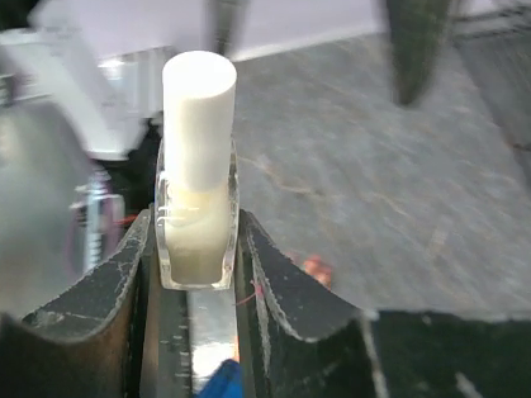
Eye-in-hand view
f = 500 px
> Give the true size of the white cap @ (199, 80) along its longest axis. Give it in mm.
34
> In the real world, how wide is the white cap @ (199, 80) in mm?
15
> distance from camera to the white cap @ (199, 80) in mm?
103
